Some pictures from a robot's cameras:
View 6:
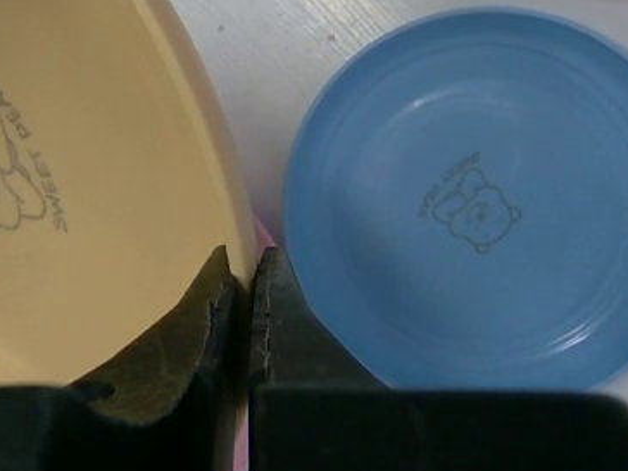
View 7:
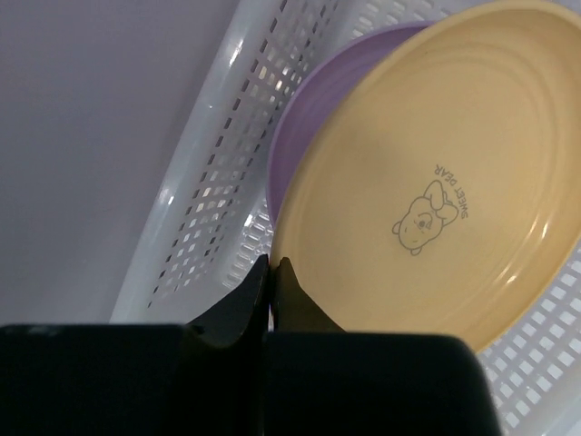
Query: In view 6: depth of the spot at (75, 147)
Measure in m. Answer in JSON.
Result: {"result_m": 0.164}
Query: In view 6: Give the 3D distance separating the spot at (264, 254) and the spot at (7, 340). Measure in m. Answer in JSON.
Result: {"result_m": 0.106}
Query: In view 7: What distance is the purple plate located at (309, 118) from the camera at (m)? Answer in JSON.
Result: {"result_m": 0.236}
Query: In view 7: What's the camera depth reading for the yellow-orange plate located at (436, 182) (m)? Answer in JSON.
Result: {"result_m": 0.168}
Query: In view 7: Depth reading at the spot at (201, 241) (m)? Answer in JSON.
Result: {"result_m": 0.237}
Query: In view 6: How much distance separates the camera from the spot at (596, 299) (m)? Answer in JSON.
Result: {"result_m": 0.347}
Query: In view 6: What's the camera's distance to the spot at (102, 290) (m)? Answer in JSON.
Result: {"result_m": 0.176}
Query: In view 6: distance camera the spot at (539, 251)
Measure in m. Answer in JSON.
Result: {"result_m": 0.353}
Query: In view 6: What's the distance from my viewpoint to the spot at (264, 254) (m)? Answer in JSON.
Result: {"result_m": 0.136}
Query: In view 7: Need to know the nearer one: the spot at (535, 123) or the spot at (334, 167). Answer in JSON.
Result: {"result": "spot at (334, 167)"}
